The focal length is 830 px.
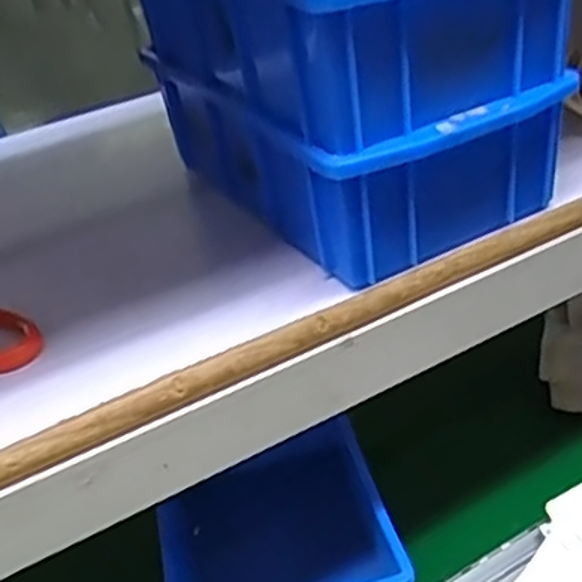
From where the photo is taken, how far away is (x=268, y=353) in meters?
0.353

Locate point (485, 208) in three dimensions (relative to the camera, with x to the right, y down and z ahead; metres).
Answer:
(0.091, -0.038, 0.392)

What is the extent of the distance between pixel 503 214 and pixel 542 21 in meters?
0.084

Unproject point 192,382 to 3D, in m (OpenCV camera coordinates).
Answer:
(-0.039, 0.037, 0.340)

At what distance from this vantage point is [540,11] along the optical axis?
352 millimetres

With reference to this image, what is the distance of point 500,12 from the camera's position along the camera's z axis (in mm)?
341

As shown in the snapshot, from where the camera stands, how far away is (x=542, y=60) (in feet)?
1.196

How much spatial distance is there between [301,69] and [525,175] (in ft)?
0.403

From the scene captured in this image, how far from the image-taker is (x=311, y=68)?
326 mm

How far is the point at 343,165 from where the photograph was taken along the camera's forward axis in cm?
33.5

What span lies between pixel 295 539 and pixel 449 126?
1.005 ft

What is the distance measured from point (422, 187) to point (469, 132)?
29mm

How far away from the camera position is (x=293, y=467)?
54.9cm

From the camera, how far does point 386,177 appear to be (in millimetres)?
348

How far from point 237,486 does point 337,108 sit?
299 mm

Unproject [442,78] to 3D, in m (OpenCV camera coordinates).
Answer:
(0.060, -0.082, 0.340)

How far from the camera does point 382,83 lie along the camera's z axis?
0.328 m
